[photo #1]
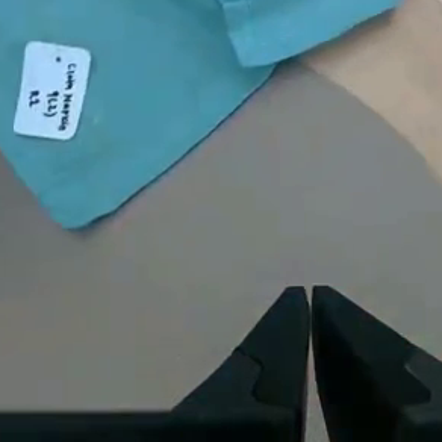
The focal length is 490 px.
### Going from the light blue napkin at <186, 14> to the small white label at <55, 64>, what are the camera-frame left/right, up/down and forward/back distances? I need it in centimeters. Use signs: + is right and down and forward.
(-7.1, 2.8, -0.2)

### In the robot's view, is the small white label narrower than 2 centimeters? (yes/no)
no

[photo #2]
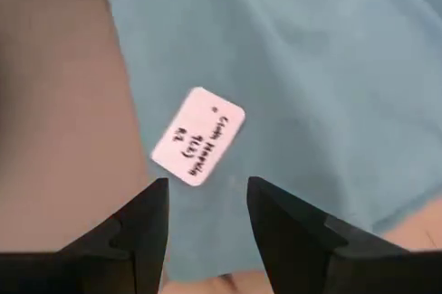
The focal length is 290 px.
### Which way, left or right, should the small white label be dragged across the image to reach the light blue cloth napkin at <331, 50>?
right

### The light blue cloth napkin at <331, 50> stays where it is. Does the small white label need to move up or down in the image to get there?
up

